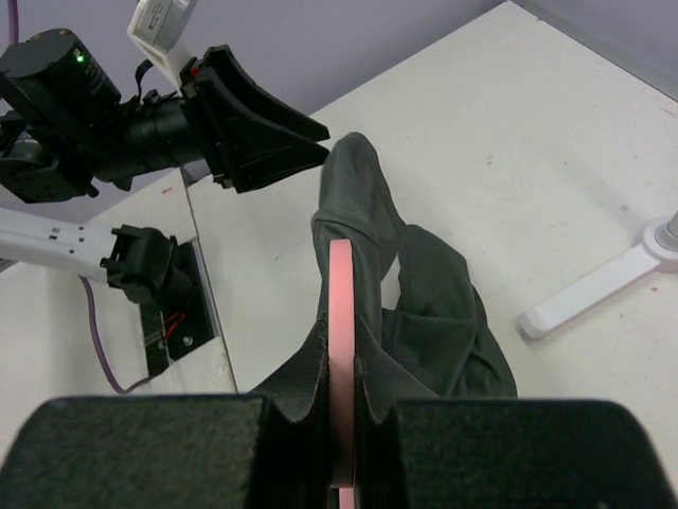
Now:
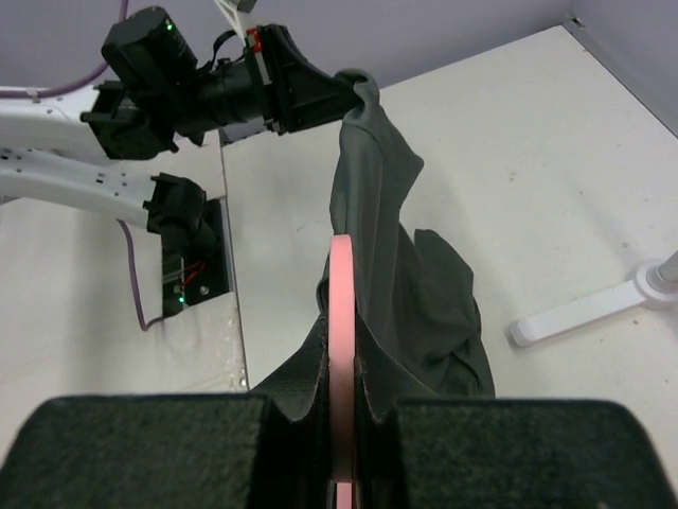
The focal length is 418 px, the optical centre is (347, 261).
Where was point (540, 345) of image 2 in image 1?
[556, 333]
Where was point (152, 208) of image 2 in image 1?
[110, 266]
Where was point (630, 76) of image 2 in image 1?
[591, 36]
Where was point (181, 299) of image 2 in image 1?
[167, 356]
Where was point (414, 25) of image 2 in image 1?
[360, 28]
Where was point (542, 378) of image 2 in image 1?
[566, 369]
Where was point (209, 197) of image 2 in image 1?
[179, 242]
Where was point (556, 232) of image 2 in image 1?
[548, 209]
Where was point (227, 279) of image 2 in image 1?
[210, 324]
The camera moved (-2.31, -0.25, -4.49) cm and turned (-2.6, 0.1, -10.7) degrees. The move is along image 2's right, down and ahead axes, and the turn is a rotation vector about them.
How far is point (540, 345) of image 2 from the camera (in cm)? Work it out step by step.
Same point in image 1: (556, 333)
Lens distortion: small
Without the rotation = (556, 333) rotated by (2.6, -0.1, 10.7) degrees = (538, 351)
Disparity in y = 351 - 345 = 6 px, too small to triangulate
Estimated depth ≈ 51.0 cm
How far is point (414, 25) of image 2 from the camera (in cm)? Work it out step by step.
Same point in image 1: (360, 28)
Lens distortion: small
Without the rotation = (360, 28) rotated by (2.6, -0.1, 10.7) degrees = (406, 9)
Disparity in y = 9 - 25 = -16 px
Pixels from centre = 9 - 261 = -252 px
Depth = (focal length × move down - pixels from centre × move ahead) / disparity = (418 × (-0.25) - (-252) × (-4.49)) / (-16) = (-104.5 - 1131.48) / (-16) = -1235.98 / (-16) = 77.2 cm
